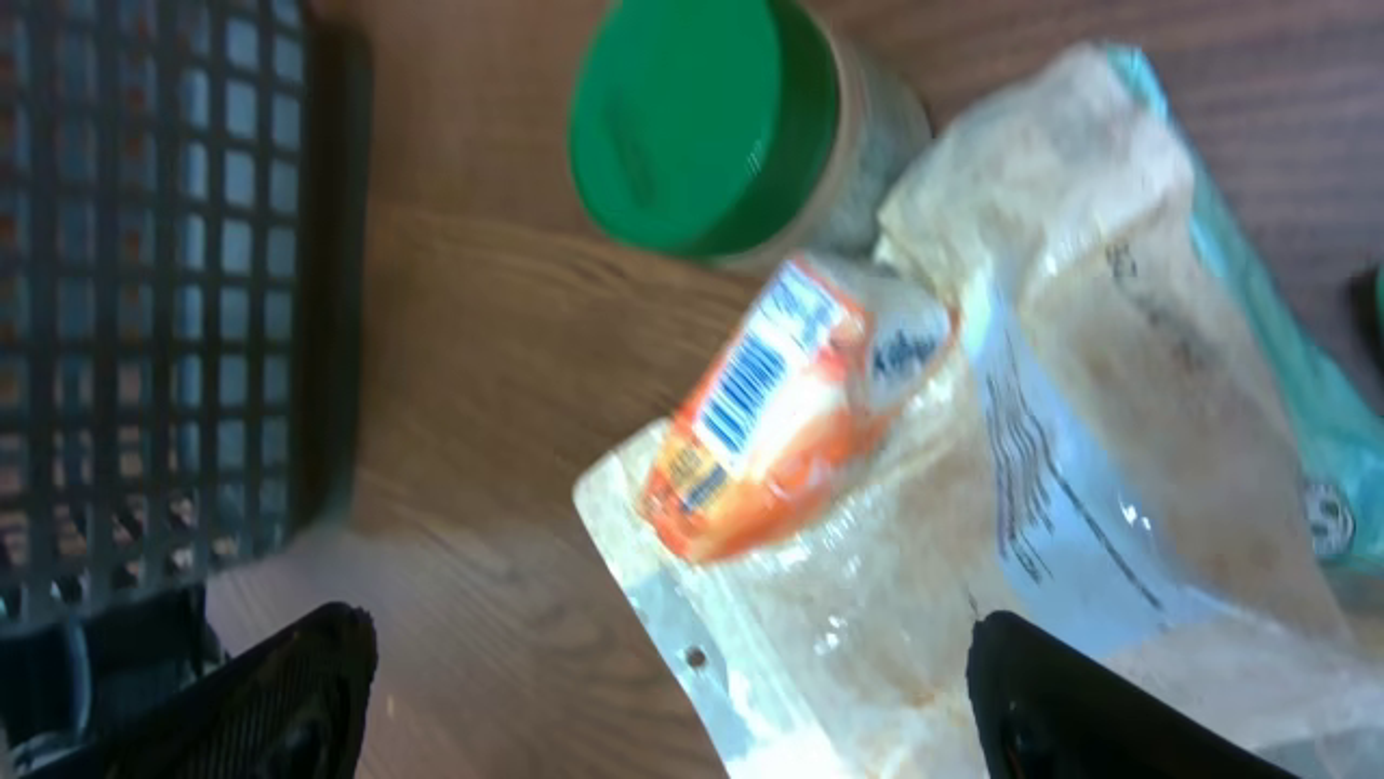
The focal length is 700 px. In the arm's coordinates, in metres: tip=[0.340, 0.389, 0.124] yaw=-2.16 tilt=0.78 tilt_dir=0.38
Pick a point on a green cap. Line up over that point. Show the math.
Green cap: pixel (703, 109)
Spot straight below the gripper: (986, 504)
Error right in the image ≈ -0.033 m
Error up in the image ≈ 0.093 m
Image right, in the arm's axes = (cos(yaw), sin(yaw)) = (cos(-2.16), sin(-2.16)) = (-0.556, -0.831)
Image up, in the arm's axes = (-sin(yaw), cos(yaw)) = (0.831, -0.556)
Move = error right × image right + error up × image up = -0.033 × (-0.556, -0.831) + 0.093 × (0.831, -0.556) = (0.096, -0.024) m
New position = tip + move = (0.340, 0.389) + (0.096, -0.024) = (0.436, 0.365) m
Length of the move = √(0.096² + (-0.024)²) = 0.099 m
Lined up before the move (within 0.02 m)? 0.099 ≥ 0.02, so no
